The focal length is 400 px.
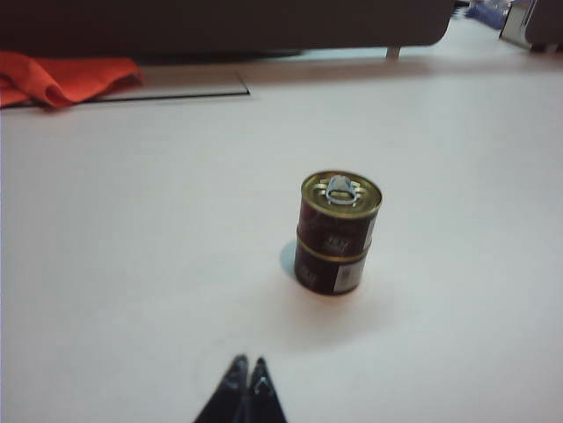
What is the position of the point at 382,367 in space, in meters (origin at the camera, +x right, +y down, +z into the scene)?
(0.057, 0.096, 0.247)

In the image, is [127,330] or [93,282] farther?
[93,282]

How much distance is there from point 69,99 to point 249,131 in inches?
8.88

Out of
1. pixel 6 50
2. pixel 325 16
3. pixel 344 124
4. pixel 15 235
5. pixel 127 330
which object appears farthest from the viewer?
pixel 325 16

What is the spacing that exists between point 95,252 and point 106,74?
1.094 feet

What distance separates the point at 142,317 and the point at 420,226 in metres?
0.243

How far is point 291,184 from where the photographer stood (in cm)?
40.2

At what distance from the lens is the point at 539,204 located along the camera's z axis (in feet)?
1.328

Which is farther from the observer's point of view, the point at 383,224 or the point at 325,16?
the point at 325,16

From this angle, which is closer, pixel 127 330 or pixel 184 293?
pixel 127 330

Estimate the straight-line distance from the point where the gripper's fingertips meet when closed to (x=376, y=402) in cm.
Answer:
16.4

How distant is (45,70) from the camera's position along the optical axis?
21.46 inches

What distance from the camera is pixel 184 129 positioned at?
1.571 feet

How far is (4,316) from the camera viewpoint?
0.257m

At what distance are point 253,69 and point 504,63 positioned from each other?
0.502 meters

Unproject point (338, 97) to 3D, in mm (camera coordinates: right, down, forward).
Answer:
(73, -171, 594)

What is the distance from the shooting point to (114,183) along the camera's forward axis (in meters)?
0.381

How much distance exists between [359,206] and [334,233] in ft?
0.077

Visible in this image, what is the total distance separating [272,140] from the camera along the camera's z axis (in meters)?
0.474

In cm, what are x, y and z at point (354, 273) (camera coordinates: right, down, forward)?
(4.7, 4.3, 28.2)

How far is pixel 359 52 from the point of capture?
0.790m

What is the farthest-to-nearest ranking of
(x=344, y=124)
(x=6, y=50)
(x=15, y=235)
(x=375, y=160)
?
(x=6, y=50) > (x=344, y=124) > (x=375, y=160) > (x=15, y=235)

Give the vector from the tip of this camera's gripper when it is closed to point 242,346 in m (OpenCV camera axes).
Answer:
(-0.020, 0.046, 0.157)

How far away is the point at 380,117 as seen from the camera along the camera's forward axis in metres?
0.548

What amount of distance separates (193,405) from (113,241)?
155 mm

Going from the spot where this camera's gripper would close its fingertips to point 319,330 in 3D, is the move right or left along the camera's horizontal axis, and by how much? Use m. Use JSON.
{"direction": "right", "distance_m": 0.030}

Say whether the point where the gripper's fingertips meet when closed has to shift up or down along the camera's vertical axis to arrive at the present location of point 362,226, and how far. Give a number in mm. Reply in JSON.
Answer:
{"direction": "up", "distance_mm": 29}
